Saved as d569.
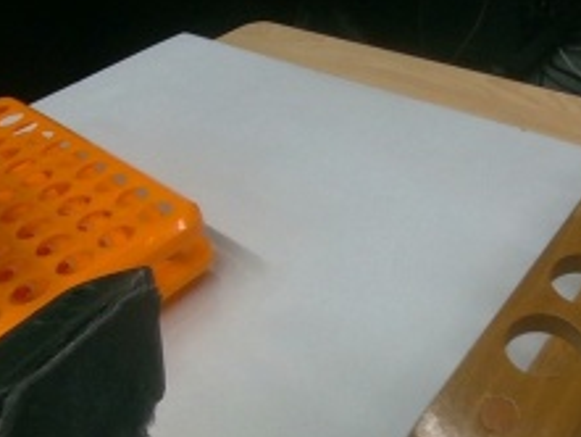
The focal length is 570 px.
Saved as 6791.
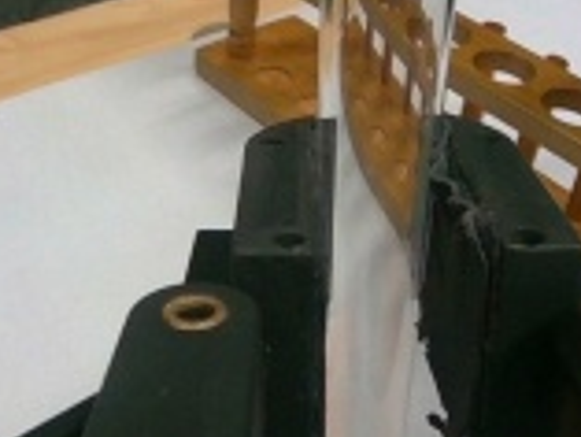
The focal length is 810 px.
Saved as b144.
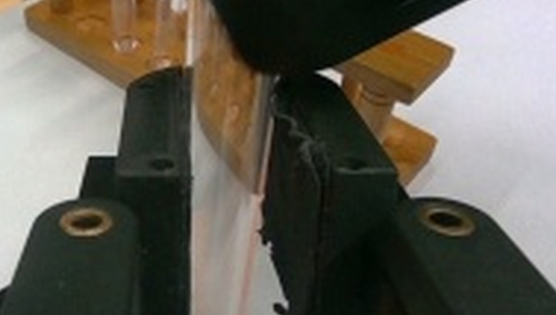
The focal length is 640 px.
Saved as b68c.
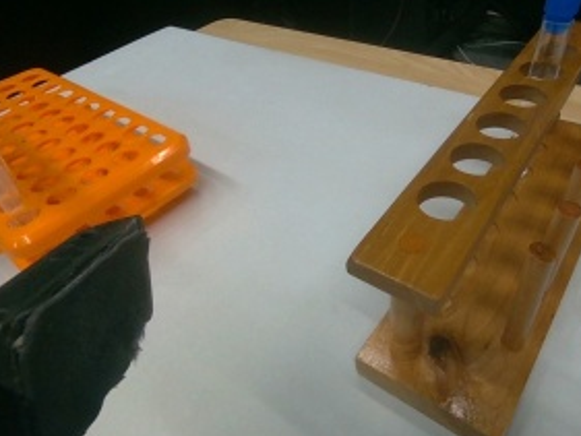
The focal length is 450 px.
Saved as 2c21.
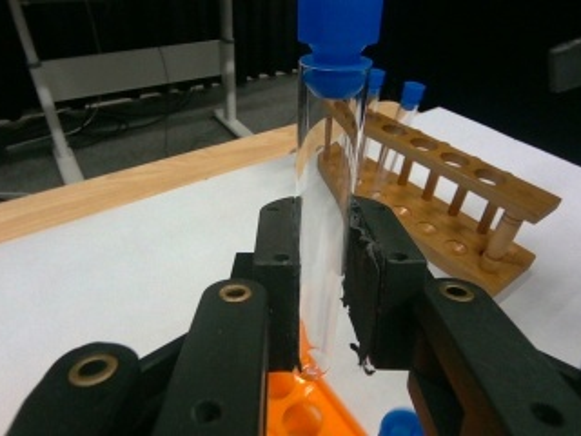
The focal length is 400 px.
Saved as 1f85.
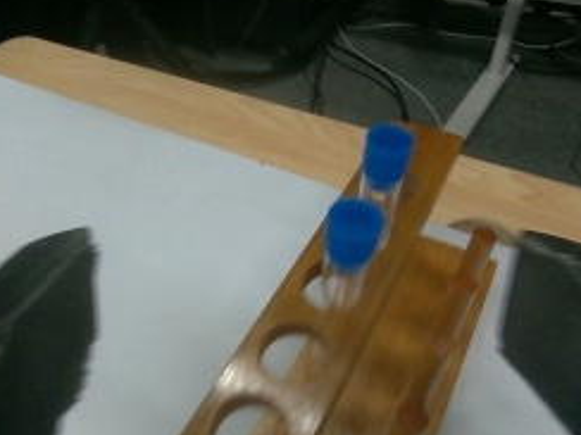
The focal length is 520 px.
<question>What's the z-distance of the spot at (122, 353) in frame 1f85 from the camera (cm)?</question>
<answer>26.0cm</answer>
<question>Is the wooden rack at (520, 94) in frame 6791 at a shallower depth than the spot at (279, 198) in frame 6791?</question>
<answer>No</answer>
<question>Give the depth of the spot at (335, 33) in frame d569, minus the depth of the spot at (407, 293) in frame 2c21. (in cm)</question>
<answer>154.2cm</answer>
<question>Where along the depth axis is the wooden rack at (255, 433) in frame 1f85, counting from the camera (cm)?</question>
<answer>21.5cm</answer>
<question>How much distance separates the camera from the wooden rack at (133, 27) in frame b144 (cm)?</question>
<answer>34.8cm</answer>
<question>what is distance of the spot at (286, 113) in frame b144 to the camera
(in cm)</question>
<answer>8.9cm</answer>
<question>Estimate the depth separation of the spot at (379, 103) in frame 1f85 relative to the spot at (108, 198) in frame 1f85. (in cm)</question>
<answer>122.9cm</answer>
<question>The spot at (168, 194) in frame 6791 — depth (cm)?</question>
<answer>34.9cm</answer>
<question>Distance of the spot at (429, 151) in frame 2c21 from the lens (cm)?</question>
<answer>31.5cm</answer>
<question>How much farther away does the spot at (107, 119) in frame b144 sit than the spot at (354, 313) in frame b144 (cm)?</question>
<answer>24.6cm</answer>
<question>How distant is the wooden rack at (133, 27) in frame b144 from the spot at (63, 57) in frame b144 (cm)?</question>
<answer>5.1cm</answer>
